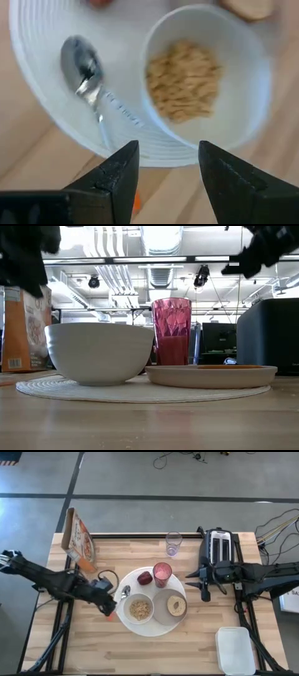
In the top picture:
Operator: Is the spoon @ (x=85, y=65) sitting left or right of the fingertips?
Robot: Left.
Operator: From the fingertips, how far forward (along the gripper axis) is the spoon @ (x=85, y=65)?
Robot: About 12.2 cm.
